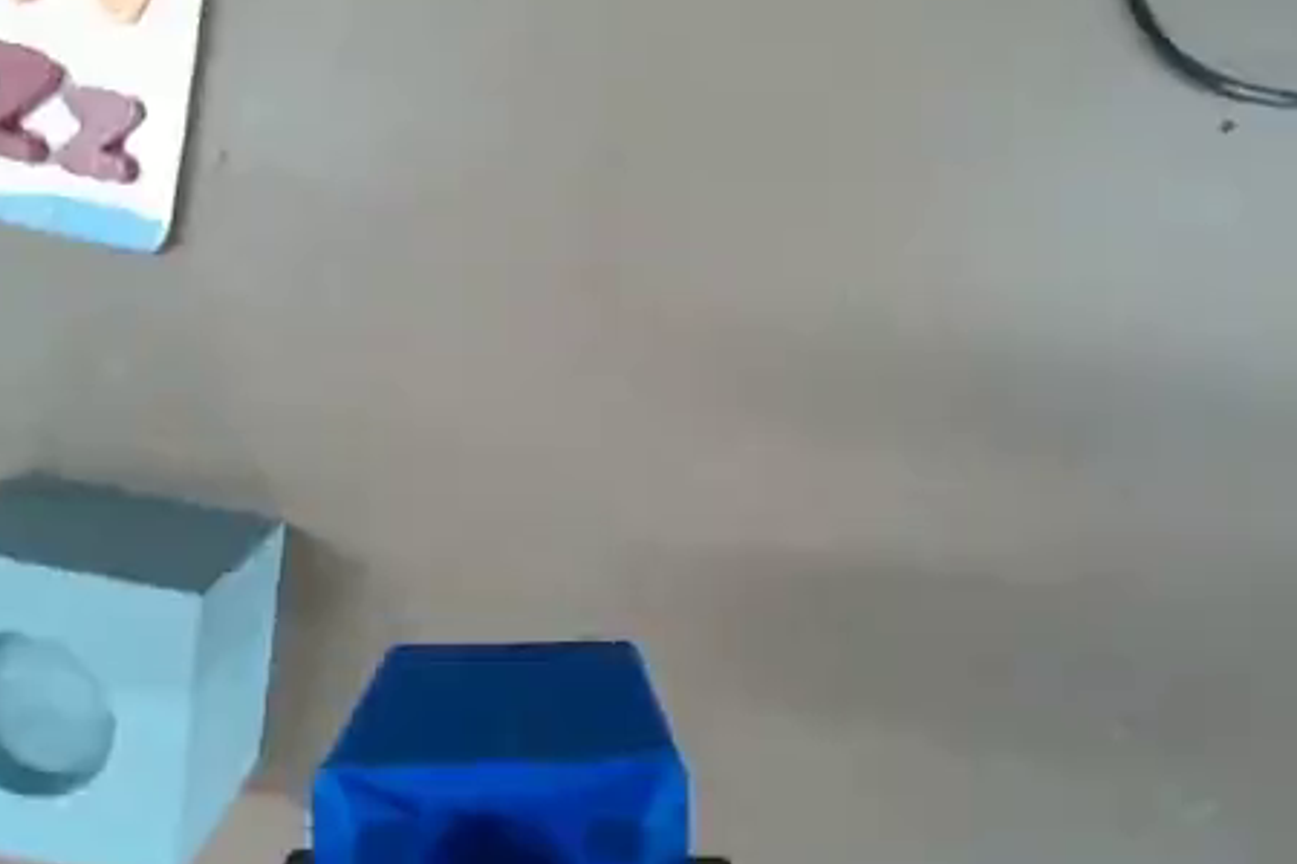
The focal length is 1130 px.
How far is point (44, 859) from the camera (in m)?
0.317
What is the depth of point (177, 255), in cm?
34.9
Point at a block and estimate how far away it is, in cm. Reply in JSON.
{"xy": [70, 634], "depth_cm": 29.9}
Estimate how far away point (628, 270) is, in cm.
34.6
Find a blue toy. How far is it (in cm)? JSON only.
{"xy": [501, 807], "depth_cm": 13.7}
